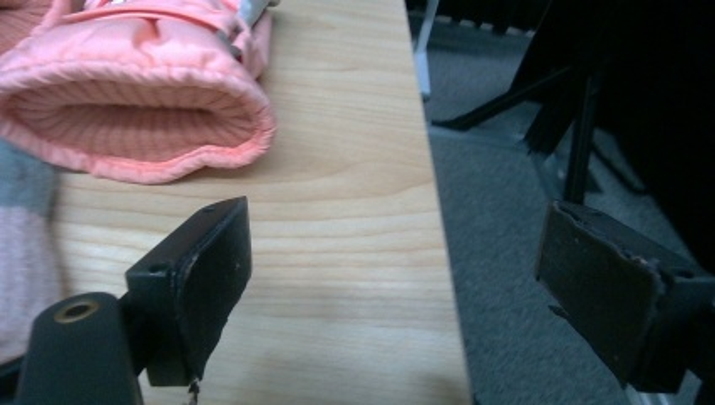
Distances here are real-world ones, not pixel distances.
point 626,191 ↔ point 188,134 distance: 1.43 m
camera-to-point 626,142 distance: 1.05 m
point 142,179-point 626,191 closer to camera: point 142,179
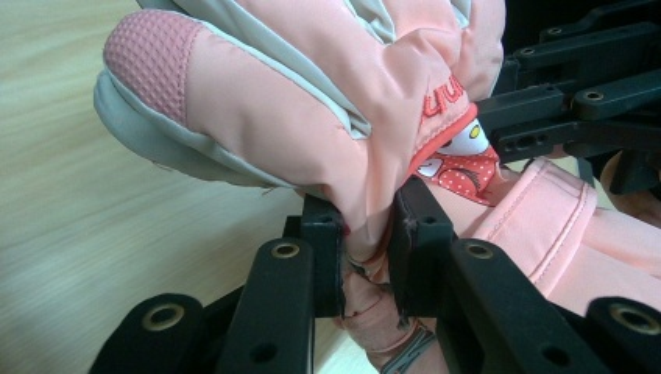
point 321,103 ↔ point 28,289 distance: 0.20 m
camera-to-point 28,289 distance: 0.18 m
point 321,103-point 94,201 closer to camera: point 321,103
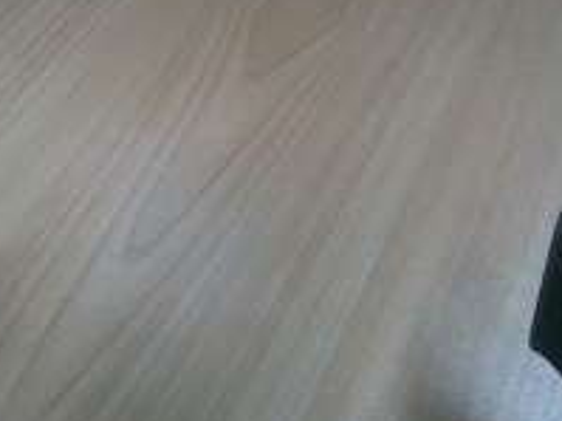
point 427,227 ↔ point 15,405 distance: 0.09 m
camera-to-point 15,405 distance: 0.11 m
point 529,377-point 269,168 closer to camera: point 529,377
